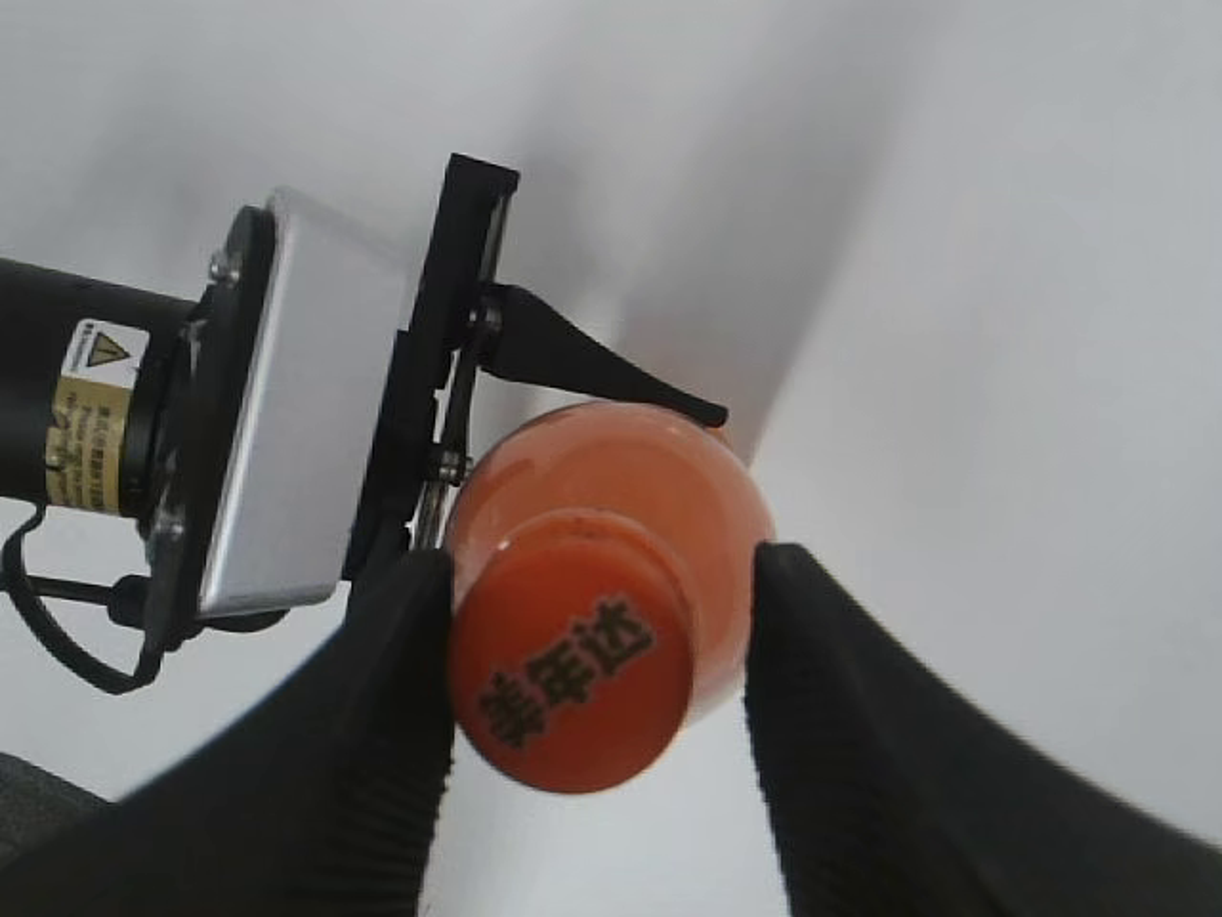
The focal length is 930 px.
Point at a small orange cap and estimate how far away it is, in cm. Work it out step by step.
Location: (569, 639)
Edges: (571, 511), (571, 791)
Size in pixels = 791 - 511 = 280 px
Actual size: about 3.2 cm
Distance from the camera = focal length * actual size / size in pixels = 930 * 3.2 / 280 = 10.6 cm
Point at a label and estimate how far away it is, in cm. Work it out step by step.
Location: (100, 373)
Edges: (77, 506), (108, 323)
Size in pixels = sqrt((108 - 77)^2 + (506 - 323)^2) = 186 px
Actual size: about 4.3 cm
Distance from the camera = focal length * actual size / size in pixels = 930 * 4.3 / 186 = 21.5 cm
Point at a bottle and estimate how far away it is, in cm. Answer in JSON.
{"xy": [604, 533], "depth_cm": 11.2}
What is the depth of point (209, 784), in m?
0.071
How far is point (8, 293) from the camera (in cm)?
21.1
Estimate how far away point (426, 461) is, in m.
0.226
